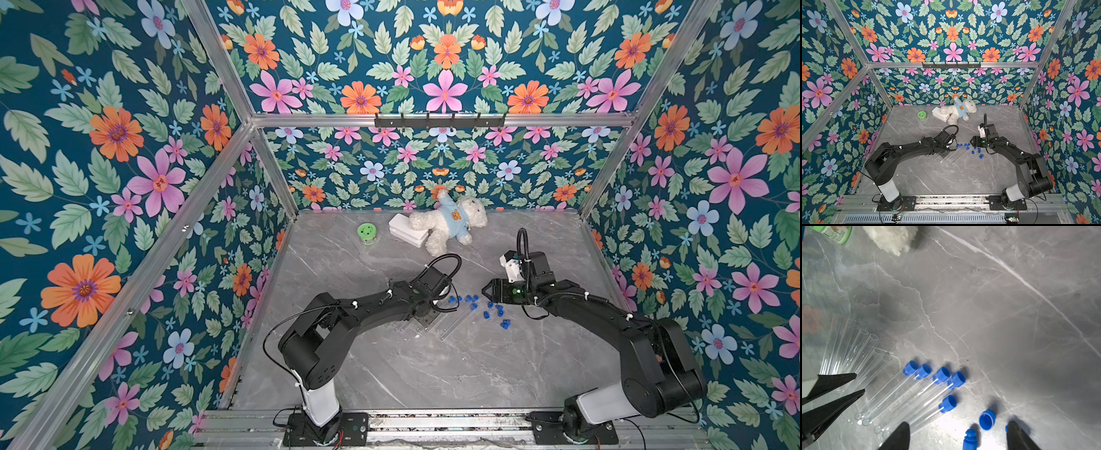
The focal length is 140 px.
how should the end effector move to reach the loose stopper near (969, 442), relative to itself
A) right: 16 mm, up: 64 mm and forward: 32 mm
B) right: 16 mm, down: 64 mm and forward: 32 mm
B
